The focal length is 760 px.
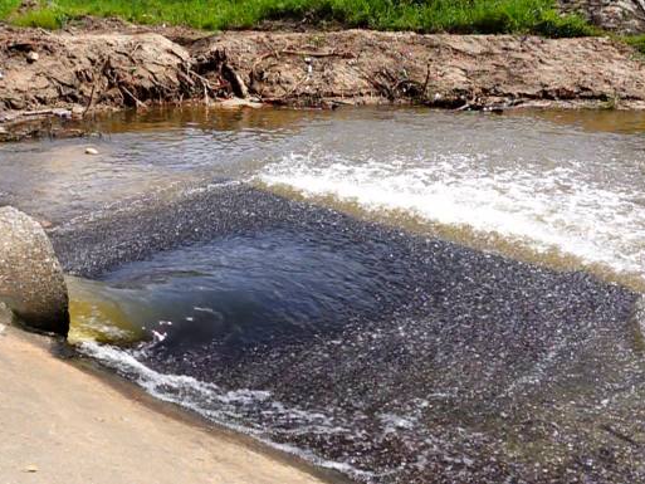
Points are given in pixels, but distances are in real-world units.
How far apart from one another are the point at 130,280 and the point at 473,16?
16.6 m

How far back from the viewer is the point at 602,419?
15.2ft

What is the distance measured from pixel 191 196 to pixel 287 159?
232 centimetres

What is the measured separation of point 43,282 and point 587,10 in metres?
20.1

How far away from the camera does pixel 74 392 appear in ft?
13.8

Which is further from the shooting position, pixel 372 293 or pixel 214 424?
pixel 372 293

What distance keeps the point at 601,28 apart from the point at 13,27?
15473 millimetres

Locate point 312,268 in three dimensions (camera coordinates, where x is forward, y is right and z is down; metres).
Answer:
(7.04, -0.09, 0.24)

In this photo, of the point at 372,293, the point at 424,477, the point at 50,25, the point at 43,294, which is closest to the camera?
the point at 424,477

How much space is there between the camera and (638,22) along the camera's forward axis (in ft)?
70.9

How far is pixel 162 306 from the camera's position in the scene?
6.02m

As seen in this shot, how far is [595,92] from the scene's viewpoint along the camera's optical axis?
17.4 metres

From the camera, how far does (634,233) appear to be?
26.1ft

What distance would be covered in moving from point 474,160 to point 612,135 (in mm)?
3789

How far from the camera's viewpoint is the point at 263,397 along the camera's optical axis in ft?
15.8

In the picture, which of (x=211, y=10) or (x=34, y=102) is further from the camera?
(x=211, y=10)

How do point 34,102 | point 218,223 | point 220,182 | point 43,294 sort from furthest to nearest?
1. point 34,102
2. point 220,182
3. point 218,223
4. point 43,294

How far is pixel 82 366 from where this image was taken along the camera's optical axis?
4.96m

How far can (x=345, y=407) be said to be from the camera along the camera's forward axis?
4.70 meters

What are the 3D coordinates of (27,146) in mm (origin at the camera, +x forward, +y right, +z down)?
(12035, -4663, -1508)

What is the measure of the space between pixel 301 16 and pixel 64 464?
20080 millimetres

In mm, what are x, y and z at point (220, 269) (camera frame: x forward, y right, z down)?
(6935, -926, 251)

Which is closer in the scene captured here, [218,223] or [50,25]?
[218,223]
